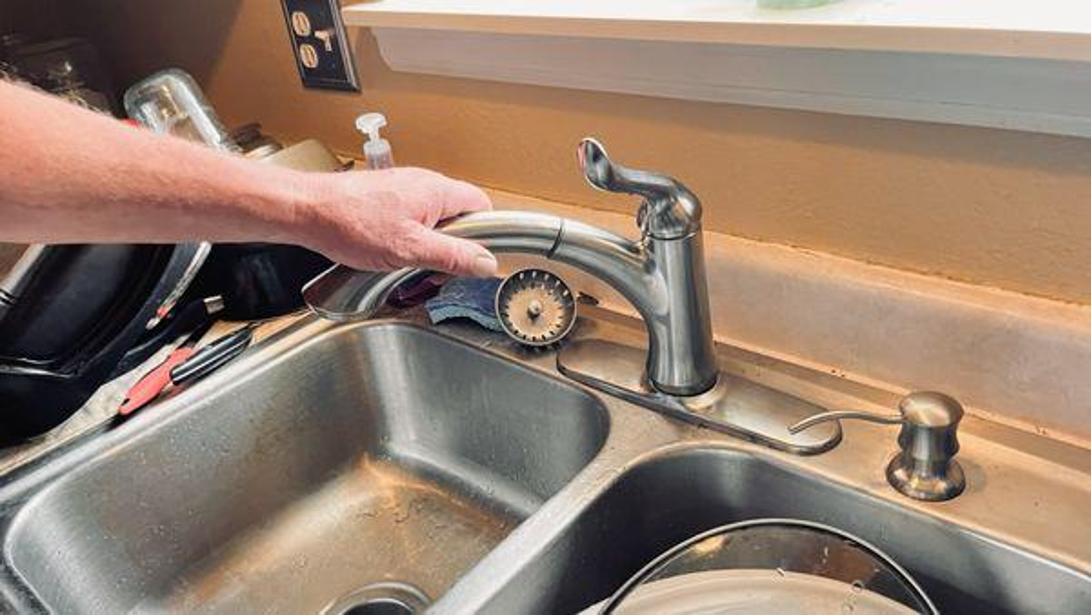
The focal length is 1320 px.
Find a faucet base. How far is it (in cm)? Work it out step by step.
Location: (699, 410)
Edge pixels: (557, 355), (837, 439)
Size in pixels = sqrt((837 - 557)^2 + (439 - 355)^2) = 292 px
Real size ≈ 23.5 cm
Depth = focal length * real size / size in pixels = 1320 * 23.5 / 292 = 106.2 cm
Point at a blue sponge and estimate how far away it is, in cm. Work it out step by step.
Location: (466, 302)
Edge pixels: (424, 304), (495, 301)
Size in pixels = sqrt((495 - 424)^2 + (304 - 301)^2) = 71 px
Real size ≈ 6.6 cm
Depth = focal length * real size / size in pixels = 1320 * 6.6 / 71 = 122.7 cm
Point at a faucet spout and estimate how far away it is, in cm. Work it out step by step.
Location: (584, 252)
Edge pixels: (308, 284), (704, 306)
Size in pixels = sqrt((704 - 308)^2 + (306 - 284)^2) = 397 px
Real size ≈ 30.8 cm
Depth = focal length * real size / size in pixels = 1320 * 30.8 / 397 = 102.4 cm
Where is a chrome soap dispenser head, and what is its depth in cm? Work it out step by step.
Location: (917, 444)
Edge pixels: (820, 413), (964, 473)
Size in pixels = sqrt((964 - 820)^2 + (473 - 413)^2) = 156 px
Real size ≈ 11.1 cm
Depth = focal length * real size / size in pixels = 1320 * 11.1 / 156 = 93.9 cm
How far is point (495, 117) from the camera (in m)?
1.255
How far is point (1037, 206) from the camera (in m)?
0.945
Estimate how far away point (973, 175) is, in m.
0.962
